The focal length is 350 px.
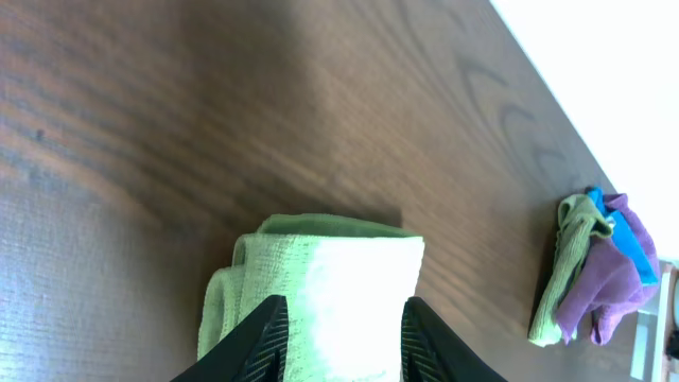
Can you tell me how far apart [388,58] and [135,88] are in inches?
7.62

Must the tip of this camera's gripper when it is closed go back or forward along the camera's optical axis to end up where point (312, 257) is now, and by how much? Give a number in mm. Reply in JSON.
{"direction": "forward", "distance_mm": 97}

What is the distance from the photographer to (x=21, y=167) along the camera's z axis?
150mm

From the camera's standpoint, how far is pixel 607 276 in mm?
457

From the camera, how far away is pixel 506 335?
43.4cm

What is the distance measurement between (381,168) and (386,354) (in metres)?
0.142

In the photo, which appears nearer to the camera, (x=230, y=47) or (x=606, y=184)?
(x=230, y=47)

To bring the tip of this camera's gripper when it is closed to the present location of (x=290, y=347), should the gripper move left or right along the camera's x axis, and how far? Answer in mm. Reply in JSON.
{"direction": "left", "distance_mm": 27}

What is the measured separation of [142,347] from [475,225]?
1.066 ft

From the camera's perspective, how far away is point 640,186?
0.711m

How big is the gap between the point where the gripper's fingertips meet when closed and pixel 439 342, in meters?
0.035

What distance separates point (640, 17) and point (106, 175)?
54.8 cm

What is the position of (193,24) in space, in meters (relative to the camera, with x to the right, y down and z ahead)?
(-0.084, -0.094, 0.193)

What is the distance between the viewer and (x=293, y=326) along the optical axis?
0.611 feet

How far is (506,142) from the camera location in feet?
1.375

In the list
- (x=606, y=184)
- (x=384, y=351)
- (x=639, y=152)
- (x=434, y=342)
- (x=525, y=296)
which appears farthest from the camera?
(x=606, y=184)

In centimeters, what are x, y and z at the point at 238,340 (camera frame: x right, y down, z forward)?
(-2.0, 2.9, 6.7)

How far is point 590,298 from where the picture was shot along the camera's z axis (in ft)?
1.474

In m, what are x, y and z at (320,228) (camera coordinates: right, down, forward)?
(-0.014, 0.024, 0.227)

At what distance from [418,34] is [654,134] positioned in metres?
0.512

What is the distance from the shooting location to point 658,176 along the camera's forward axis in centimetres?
67.0

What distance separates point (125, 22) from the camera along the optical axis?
0.565 feet

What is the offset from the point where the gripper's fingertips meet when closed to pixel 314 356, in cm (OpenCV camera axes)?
(-1.5, 6.1, 10.3)

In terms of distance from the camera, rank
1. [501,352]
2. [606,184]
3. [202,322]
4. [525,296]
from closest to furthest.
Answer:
[202,322], [501,352], [525,296], [606,184]

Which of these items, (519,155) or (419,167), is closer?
(419,167)

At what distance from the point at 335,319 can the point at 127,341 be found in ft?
0.367

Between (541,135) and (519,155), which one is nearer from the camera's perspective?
(519,155)
